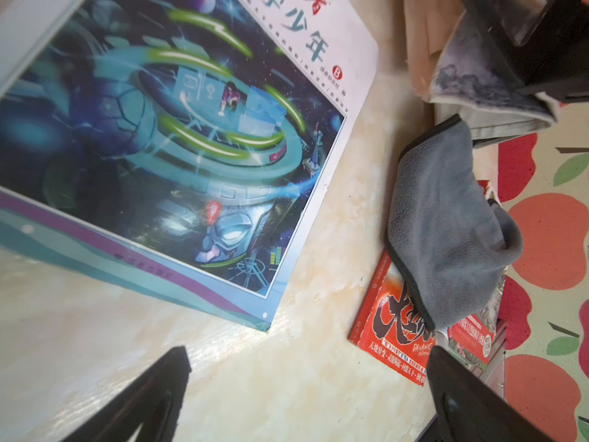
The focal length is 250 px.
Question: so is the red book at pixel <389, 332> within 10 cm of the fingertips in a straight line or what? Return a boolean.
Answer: False

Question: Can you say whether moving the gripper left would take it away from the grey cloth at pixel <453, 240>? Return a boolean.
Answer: True

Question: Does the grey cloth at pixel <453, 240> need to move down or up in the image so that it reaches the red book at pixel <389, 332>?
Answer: Down

